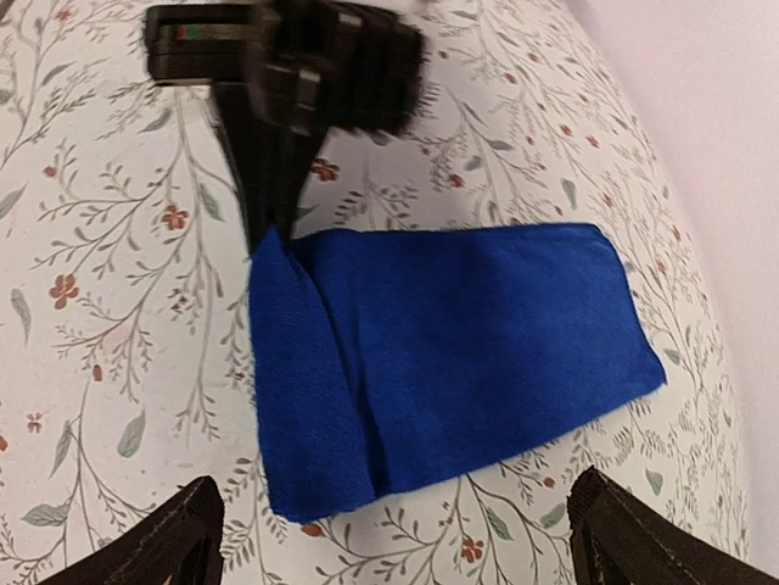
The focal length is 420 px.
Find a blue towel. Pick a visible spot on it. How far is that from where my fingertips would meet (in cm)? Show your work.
Where the fingertips would meet: at (397, 502), depth ≈ 9.3 cm
Blue towel: at (422, 356), depth ≈ 22.2 cm
Ahead = object depth - fingertip depth = 22.2 - 9.3 = 12.9 cm
Right of the fingertips ≈ 1.6 cm
Down from the fingertips ≈ -1.6 cm
Straight-line distance = sqrt(ahead^2 + right^2 + down^2) = sqrt(12.9^2 + 1.6^2 + (-1.6)^2) = 13.1 cm
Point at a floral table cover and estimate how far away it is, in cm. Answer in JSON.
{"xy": [128, 378], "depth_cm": 17.1}
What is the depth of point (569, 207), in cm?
32.4
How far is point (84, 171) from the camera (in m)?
0.190
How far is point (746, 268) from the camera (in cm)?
35.7
